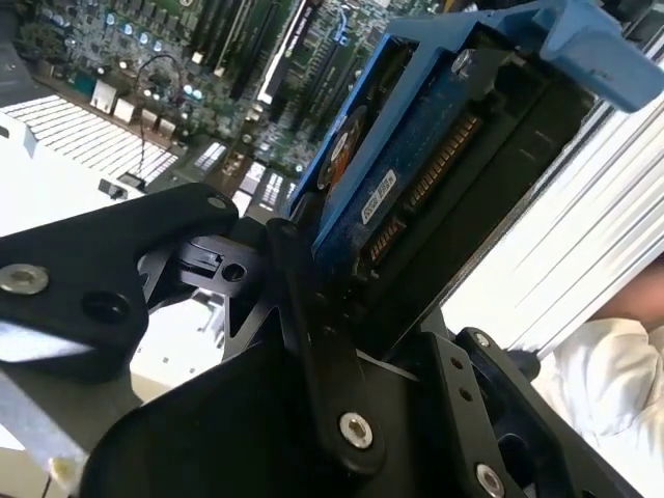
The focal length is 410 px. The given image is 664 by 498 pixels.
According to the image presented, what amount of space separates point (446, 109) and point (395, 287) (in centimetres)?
4.1

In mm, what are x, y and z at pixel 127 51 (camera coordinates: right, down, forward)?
(-181, -174, 359)

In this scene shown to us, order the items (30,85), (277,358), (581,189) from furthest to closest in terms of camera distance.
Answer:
(581,189), (30,85), (277,358)

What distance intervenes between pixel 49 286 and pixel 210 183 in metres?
0.264

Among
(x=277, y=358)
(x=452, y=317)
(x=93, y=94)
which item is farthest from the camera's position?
(x=452, y=317)

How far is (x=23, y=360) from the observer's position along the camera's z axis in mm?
61

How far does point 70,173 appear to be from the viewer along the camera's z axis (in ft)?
0.864

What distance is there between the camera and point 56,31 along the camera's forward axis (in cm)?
35.3

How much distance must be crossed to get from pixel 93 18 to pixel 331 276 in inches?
14.75

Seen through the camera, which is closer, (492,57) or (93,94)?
(492,57)

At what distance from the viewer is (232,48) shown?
0.353 metres

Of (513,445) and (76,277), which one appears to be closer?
(76,277)

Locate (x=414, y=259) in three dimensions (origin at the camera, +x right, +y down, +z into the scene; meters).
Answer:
(0.019, 0.003, 0.093)

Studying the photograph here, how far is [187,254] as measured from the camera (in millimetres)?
99

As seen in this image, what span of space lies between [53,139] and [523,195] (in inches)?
11.90

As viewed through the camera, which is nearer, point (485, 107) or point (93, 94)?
point (485, 107)

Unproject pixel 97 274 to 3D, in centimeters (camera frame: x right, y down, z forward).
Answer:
(-4.1, 0.5, 7.1)

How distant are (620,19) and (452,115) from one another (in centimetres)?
24.4

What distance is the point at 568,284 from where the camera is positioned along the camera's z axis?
503mm

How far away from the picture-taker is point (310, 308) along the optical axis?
85 mm

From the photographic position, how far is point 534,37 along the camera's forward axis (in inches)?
3.19

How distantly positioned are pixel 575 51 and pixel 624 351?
0.745 meters

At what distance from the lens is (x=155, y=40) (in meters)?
0.354
